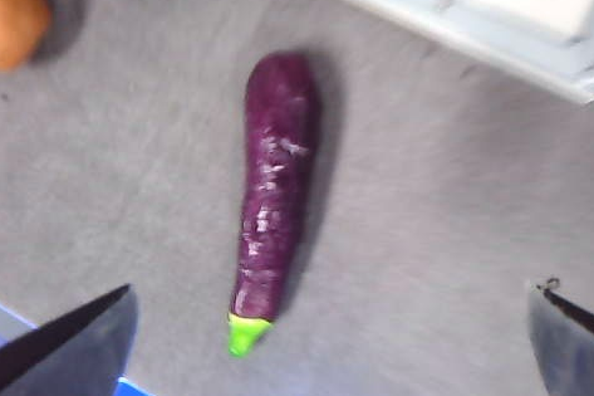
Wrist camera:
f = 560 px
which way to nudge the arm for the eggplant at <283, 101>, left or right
Left
